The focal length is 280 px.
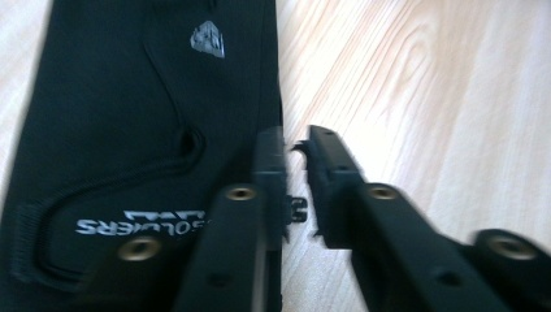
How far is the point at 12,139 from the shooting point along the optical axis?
119 millimetres

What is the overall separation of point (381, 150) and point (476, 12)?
129 millimetres

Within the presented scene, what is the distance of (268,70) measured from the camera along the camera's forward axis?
0.452 feet

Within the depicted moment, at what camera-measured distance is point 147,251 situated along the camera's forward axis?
0.059 meters

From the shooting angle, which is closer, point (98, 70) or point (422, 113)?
point (98, 70)

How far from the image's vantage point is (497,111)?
0.165 meters

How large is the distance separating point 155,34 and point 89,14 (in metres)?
0.031

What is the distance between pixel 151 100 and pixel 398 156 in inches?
4.82

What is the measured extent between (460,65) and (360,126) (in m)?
0.082

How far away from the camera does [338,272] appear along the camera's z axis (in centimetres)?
12.6

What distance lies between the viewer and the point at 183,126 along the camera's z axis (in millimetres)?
118

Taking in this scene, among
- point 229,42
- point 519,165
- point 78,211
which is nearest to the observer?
point 78,211

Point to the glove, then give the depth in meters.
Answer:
(117, 117), 0.114 meters

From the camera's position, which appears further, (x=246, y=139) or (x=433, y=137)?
(x=433, y=137)

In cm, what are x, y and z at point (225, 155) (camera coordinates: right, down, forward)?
(-2.1, 0.0, 11.9)

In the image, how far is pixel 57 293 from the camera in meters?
0.094

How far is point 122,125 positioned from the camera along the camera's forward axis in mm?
114

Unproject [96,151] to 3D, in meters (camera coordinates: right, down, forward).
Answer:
(-0.069, -0.002, 0.108)
